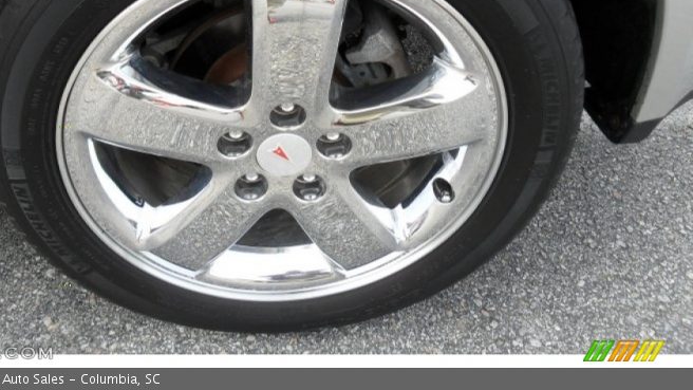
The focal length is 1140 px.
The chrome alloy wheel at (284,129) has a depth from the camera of 121 cm.
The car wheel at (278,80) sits 117 cm from the camera.
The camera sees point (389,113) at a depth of 122 cm.
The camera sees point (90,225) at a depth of 126 cm.
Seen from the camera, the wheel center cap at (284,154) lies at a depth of 123 cm.
